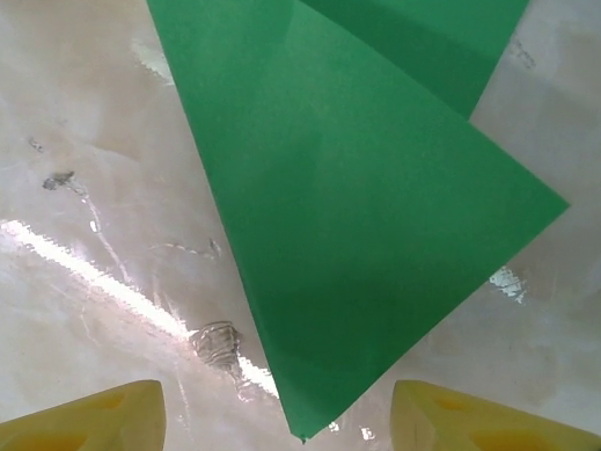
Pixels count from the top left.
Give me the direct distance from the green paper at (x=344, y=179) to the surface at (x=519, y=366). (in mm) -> 76 mm
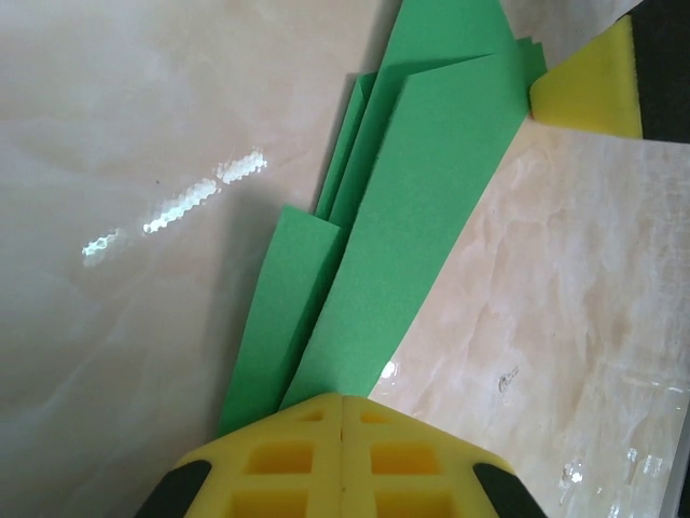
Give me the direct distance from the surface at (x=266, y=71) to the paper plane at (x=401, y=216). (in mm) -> 46 mm
